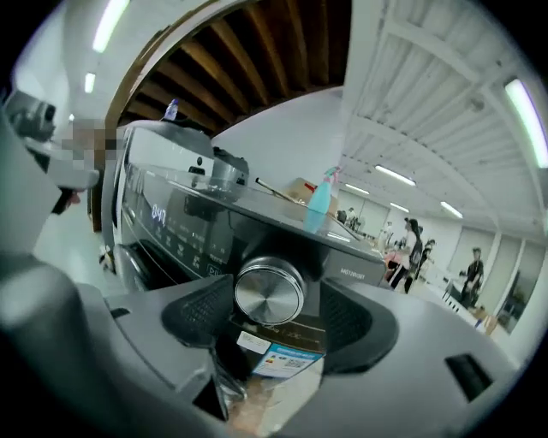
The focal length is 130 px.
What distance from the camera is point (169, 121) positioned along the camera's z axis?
0.492 meters

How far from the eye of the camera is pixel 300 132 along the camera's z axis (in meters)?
1.467

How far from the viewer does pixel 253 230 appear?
0.380 feet

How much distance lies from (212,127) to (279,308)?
7.167 ft

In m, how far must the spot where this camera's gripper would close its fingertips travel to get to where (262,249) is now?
0.024

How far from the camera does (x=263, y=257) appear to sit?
4.39 inches

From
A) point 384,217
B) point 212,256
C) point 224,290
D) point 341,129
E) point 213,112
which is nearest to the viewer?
point 224,290

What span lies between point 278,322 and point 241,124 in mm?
2032

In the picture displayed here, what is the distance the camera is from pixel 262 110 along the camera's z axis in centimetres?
145.1

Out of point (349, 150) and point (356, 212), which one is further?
point (356, 212)

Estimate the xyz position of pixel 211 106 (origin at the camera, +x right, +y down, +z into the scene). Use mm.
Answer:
(-734, -1281, 1168)

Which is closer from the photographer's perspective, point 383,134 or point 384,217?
point 383,134

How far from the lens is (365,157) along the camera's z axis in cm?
316.0

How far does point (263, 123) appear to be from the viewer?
1.500m

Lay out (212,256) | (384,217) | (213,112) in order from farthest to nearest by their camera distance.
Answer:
(384,217) → (213,112) → (212,256)

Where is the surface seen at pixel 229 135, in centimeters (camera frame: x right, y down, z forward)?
(-62.7, -112.4, 160.5)

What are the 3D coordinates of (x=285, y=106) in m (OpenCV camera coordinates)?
(0.145, -1.430, 1.405)

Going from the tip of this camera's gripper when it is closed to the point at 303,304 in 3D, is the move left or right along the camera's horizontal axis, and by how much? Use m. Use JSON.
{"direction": "right", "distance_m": 0.035}

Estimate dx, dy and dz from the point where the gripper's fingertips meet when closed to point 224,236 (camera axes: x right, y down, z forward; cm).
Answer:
(-4.2, -3.2, 1.5)

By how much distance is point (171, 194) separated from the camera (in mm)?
139

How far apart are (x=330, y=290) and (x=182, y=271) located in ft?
0.553

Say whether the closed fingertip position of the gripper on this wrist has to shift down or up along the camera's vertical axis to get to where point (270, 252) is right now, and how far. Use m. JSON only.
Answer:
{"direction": "up", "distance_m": 0.019}

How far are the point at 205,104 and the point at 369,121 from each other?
2.612 m

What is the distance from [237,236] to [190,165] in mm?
683

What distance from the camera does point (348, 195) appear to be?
20.366 feet

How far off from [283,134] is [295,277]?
177.0 cm

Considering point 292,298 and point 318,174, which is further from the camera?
point 318,174
